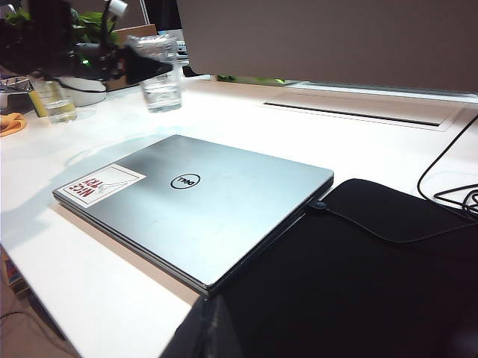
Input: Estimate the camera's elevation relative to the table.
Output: around 9.1 in
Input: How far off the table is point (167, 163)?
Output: around 0.8 in
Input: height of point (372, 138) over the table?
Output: around 0.0 in
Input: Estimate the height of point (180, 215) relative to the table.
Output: around 0.8 in
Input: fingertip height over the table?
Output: around 6.1 in
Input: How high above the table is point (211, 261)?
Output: around 0.7 in
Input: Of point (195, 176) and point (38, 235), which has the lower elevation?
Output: point (38, 235)
